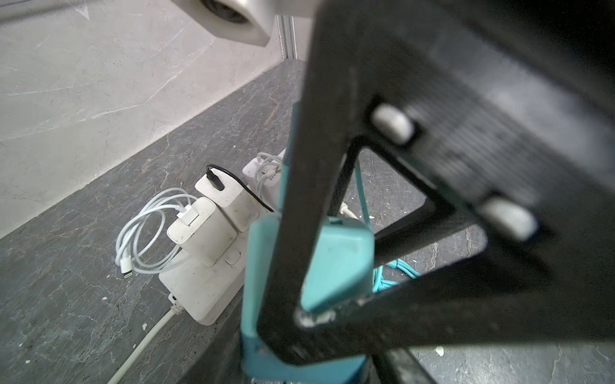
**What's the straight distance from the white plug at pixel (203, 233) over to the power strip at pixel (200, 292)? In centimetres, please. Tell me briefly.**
I get 6.3 cm.

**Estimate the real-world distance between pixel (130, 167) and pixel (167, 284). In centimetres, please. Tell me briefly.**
That's roughly 28.1 cm.

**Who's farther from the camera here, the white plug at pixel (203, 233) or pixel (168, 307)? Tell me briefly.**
I'd go with pixel (168, 307).

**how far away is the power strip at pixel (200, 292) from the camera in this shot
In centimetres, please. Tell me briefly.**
22.4 cm, roughly.

